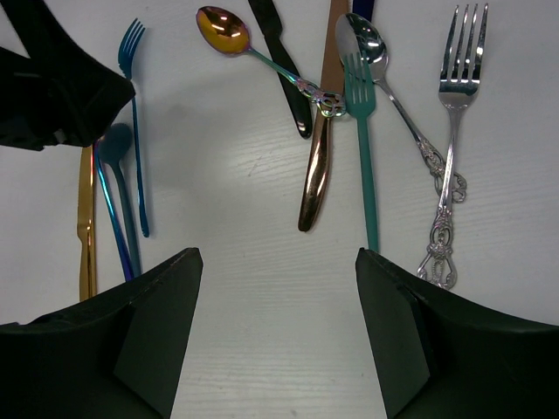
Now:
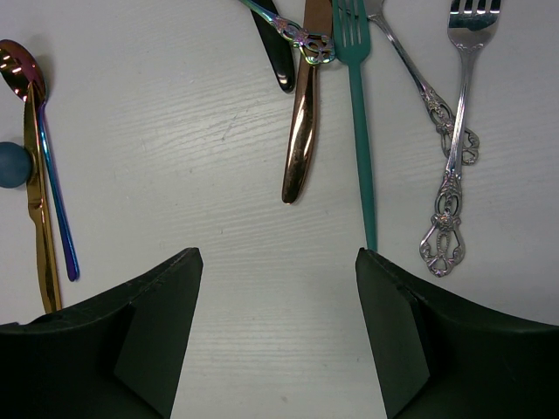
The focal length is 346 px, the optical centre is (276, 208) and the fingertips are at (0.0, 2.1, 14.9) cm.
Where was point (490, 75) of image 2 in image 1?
[474, 130]
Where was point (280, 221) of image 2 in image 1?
[296, 247]
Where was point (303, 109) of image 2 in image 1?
[318, 153]
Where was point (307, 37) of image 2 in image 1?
[323, 95]
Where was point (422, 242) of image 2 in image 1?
[419, 268]
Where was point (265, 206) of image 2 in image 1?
[283, 234]
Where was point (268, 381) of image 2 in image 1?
[280, 395]
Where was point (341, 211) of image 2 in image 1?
[349, 240]
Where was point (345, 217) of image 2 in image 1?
[353, 245]
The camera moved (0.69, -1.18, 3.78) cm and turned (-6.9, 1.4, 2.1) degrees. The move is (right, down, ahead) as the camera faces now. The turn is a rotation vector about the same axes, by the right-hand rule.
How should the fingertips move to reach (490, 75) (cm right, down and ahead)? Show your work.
Match in image 1: (474, 130)
Lens distortion: small
With the camera's turn undone = (474, 130) rotated by (6.9, -1.4, -2.1) degrees = (466, 79)
Shift in x = 466 - 490 = -24 px
Pixels from centre = 466 - 276 = 190 px
Depth = (focal length · move right - pixels from centre · move ahead) / shift = (346 · 0.69 - 190 · 3.78) / (-24) = (238.74 - 718.2) / (-24) = -479.46 / (-24) = 20.0 cm
Right of the camera ≈ 12.6 cm
Down from the camera ≈ -7.8 cm
From the fingertips = (right, down, depth) - fingertips = (12.6, -7.8, 20.0) - (0.0, 2.1, 14.9) = (12.6, -9.9, 5.1) cm
Would the fingertips close on that exact spot? no
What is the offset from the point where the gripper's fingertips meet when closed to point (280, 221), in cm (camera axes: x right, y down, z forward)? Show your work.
Match in image 1: (296, 247)
Lens distortion: small
With the camera's turn undone = (296, 247) rotated by (6.9, -1.4, -2.1) degrees = (288, 205)
Shift in y = 205 - 221 = -16 px
Pixels from centre = 205 - 208 = -3 px
Depth = (focal length · move down - pixels from centre · move ahead) / shift = (346 · (-1.18) - (-3) · 3.78) / (-16) = (-408.28 - (-11.34)) / (-16) = -396.94 / (-16) = 24.8 cm
Right of the camera = (x - centre x) · depth / focal length = (280 - 276) · 24.8 / 346 = 0.3 cm
Down from the camera = (y - centre y) · depth / focal length = (221 - 208) · 24.8 / 346 = 0.9 cm
From the fingertips = (right, down, depth) - fingertips = (0.3, 0.9, 24.8) - (0.0, 2.1, 14.9) = (0.3, -1.2, 9.9) cm
Would the fingertips close on that exact spot? no
